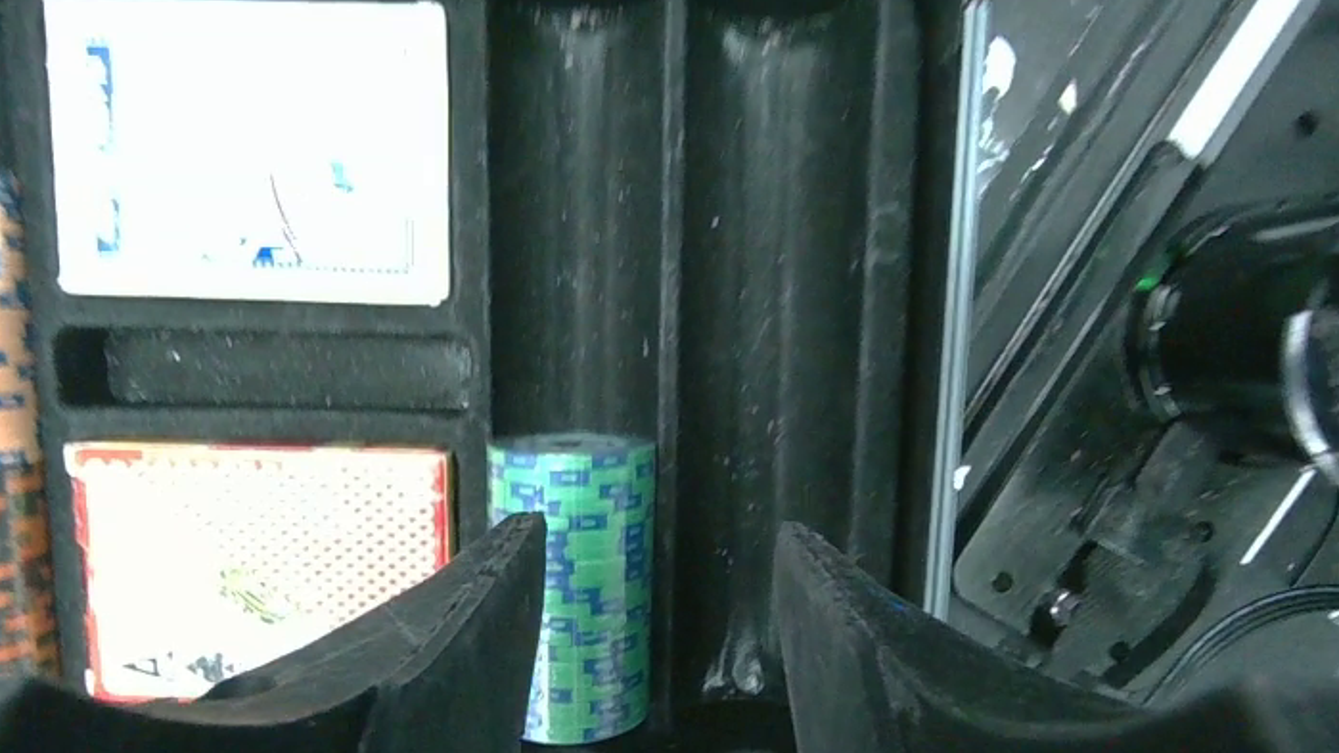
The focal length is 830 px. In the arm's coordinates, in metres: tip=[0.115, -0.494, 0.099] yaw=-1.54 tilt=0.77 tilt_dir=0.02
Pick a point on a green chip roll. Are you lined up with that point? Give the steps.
Green chip roll: at (579, 478)
Where the gripper would land if lowered straight down: (656, 496)
Offset right in the picture: about -0.016 m
Offset up in the picture: about 0.006 m
Picture right, in the arm's axes = (cos(yaw), sin(yaw)) = (cos(-1.54), sin(-1.54)) = (0.031, -1.000)
Picture up, in the arm's axes = (-sin(yaw), cos(yaw)) = (1.000, 0.031)
Move = offset right * picture right + offset up * picture up = -0.016 * (0.031, -1.000) + 0.006 * (1.000, 0.031) = (0.006, 0.016) m
Target = tip + move = (0.115, -0.494) + (0.006, 0.016) = (0.121, -0.478) m
Length of the move = sqrt(0.006^2 + 0.016^2) = 0.017 m
Lined up (within 0.02 m)? 0.017 < 0.02, so yes
